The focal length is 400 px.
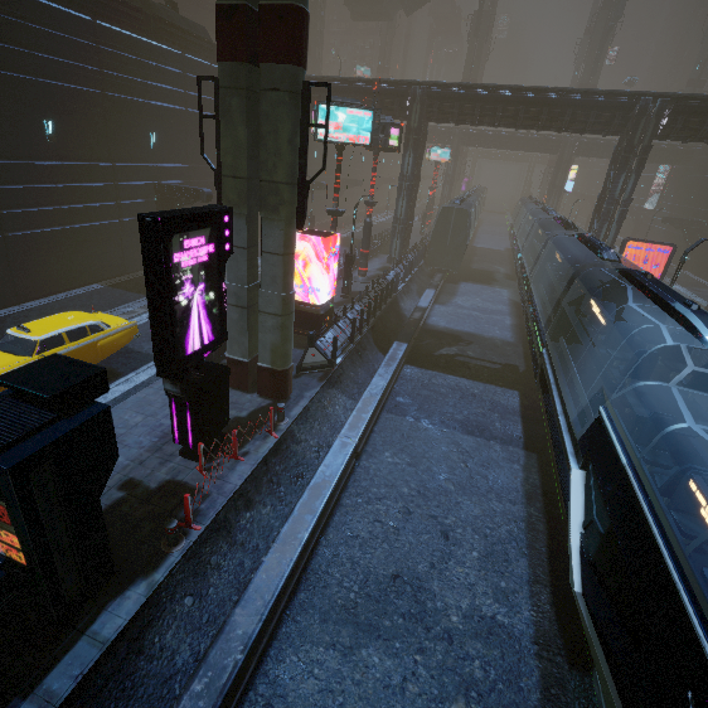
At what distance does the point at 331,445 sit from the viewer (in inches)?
470

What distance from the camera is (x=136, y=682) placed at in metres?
6.61

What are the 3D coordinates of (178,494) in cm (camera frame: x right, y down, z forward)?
(-404, 320, 923)

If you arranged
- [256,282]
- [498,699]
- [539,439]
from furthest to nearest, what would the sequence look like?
[539,439] > [256,282] > [498,699]

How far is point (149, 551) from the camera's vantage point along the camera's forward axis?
26.0 feet

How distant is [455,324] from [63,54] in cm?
2296

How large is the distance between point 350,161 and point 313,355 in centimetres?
4681

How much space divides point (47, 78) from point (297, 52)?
1496 cm

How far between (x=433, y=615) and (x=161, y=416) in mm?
8688

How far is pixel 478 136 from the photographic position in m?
51.8

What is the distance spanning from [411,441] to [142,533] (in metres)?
8.31

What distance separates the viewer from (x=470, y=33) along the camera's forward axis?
5561 cm

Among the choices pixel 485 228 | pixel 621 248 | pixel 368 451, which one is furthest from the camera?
pixel 485 228

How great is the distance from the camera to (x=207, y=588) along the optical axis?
813cm

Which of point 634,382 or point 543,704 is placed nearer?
point 543,704

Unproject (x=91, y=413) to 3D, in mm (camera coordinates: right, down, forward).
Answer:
(-4040, 911, 6118)

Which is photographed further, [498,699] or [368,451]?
[368,451]

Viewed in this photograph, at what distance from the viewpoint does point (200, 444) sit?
31.2ft

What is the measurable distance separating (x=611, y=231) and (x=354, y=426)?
2381 centimetres

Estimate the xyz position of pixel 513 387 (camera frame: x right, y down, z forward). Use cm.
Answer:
(696, 143, 1789)

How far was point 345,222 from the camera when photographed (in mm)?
49372

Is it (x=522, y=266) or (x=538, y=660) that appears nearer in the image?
(x=538, y=660)

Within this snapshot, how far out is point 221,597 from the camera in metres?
8.17
